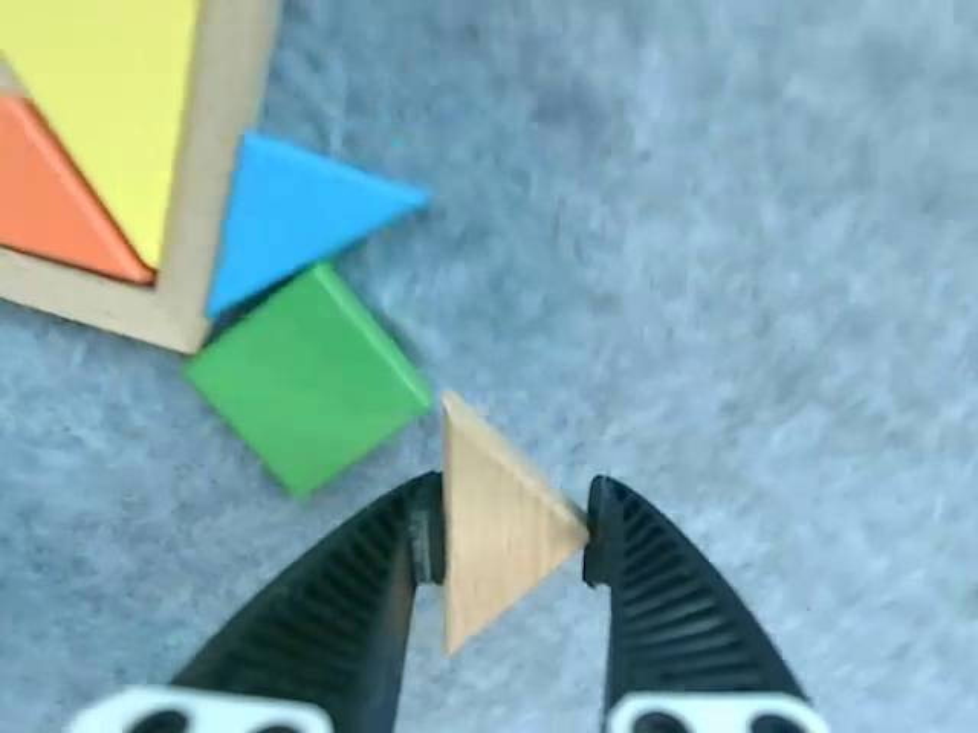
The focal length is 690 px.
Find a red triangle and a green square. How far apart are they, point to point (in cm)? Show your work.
Red triangle: pixel (55, 220), depth ~ 12.4 cm
Green square: pixel (307, 377), depth ~ 13.6 cm
Gap across the image ~ 5.0 cm
Depth gap = 13.6 - 12.4 = 1.2 cm
Distance = sqrt(gap across the image**2 + depth gap**2) = sqrt(5.0**2 + 1.2**2) = 5.1 cm
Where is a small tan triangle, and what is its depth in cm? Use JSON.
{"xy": [511, 527], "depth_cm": 11.5}
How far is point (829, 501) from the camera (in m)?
0.159
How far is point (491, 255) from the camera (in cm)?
13.8
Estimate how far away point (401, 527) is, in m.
0.109
